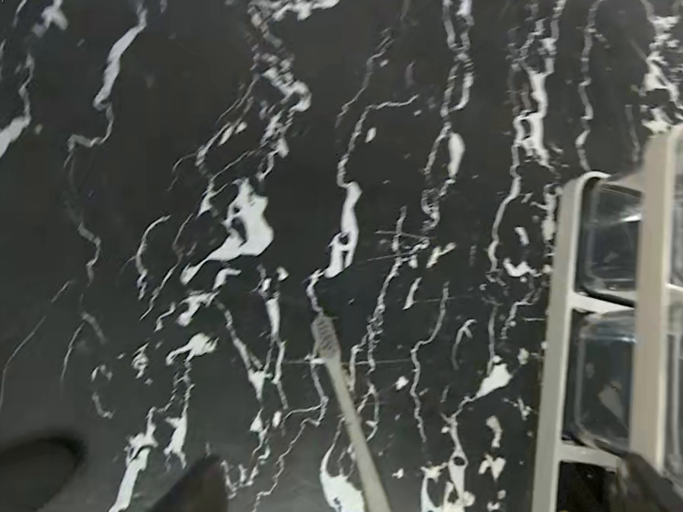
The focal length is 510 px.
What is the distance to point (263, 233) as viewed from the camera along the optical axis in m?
0.289

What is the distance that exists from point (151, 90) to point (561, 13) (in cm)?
27.4

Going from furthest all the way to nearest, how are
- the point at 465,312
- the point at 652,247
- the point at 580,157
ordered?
the point at 580,157
the point at 465,312
the point at 652,247

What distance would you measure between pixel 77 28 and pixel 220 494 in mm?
275

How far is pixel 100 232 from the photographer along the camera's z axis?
0.280m

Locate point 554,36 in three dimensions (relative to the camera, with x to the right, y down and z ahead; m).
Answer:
(0.151, -0.146, 0.330)

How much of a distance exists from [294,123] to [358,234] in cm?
7.1

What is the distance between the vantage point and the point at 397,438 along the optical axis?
28.3cm

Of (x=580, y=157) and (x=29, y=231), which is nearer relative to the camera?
(x=29, y=231)

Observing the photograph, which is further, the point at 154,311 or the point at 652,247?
the point at 154,311

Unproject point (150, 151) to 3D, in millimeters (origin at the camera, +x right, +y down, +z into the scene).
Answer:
(-98, -54, 288)

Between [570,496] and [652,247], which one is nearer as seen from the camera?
[652,247]

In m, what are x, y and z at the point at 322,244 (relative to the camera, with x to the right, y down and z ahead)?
(-0.008, -0.007, 0.292)

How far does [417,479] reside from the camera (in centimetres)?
28.2

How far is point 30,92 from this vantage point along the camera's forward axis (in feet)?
0.935

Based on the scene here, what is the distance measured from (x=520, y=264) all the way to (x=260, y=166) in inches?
6.44

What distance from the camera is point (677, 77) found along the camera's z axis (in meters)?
0.339

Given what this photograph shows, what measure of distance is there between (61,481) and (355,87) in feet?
0.768

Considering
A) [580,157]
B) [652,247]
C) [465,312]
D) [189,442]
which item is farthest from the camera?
[580,157]

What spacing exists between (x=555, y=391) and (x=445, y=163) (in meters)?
0.139

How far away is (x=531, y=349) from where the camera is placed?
0.298 meters

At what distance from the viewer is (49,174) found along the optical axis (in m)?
0.281

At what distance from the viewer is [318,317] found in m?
0.286
